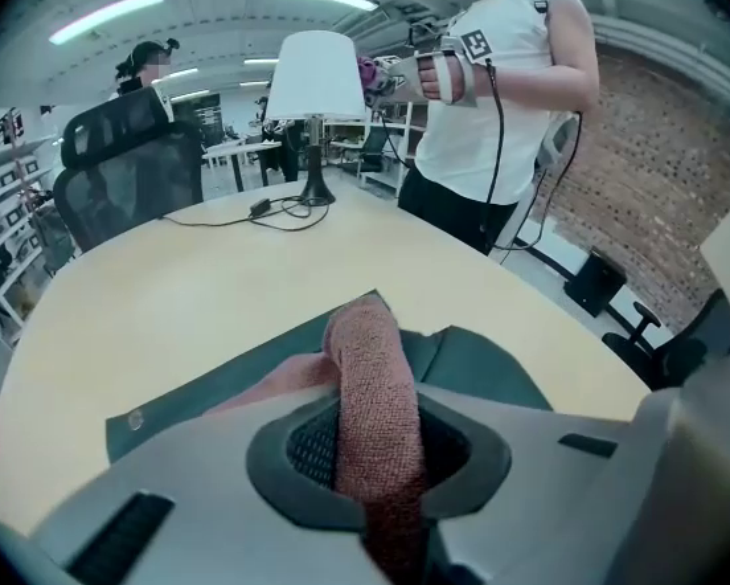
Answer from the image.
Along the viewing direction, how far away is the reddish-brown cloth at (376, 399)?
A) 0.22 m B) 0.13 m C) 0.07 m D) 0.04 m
C)
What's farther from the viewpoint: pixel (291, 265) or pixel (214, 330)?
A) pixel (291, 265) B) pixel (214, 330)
A)
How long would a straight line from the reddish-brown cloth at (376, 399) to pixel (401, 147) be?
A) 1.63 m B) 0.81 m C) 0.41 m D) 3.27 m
D)
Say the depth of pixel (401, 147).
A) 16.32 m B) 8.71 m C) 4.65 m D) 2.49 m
D)
